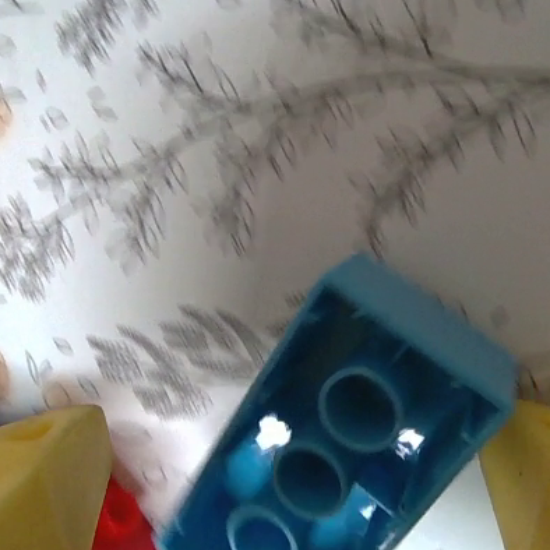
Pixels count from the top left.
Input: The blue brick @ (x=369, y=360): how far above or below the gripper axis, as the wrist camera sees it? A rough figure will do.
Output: up: 0.02 metres
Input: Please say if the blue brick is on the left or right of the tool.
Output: right
